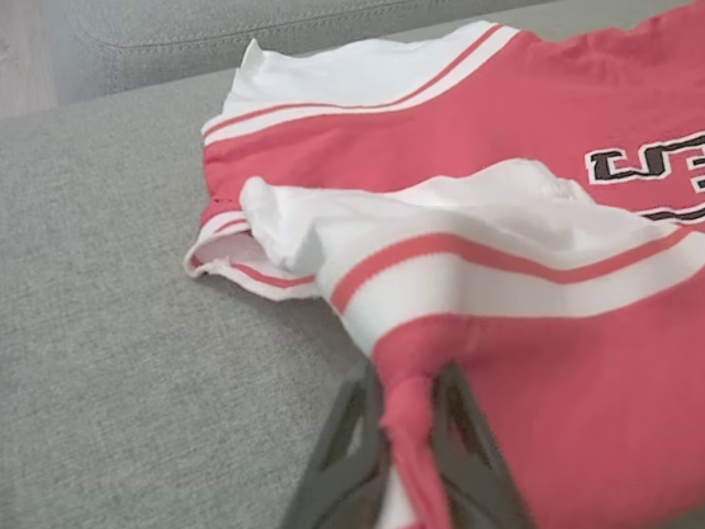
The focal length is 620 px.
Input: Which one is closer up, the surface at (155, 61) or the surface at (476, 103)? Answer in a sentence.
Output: Between the surface at (476, 103) and the surface at (155, 61), the nearer to the camera turns out to be the surface at (476, 103).
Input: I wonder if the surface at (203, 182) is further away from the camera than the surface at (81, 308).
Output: Yep
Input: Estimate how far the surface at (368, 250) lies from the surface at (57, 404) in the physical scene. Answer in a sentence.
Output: The straight-line distance between the surface at (57, 404) and the surface at (368, 250) is 118 mm.
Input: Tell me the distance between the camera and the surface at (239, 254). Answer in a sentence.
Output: The surface at (239, 254) is at a depth of 202 mm.
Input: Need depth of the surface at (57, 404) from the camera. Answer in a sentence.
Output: In camera coordinates, the surface at (57, 404) has a depth of 173 mm.
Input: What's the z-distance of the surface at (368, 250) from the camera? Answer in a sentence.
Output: Along the camera's viewing axis, the surface at (368, 250) is 100 mm out.
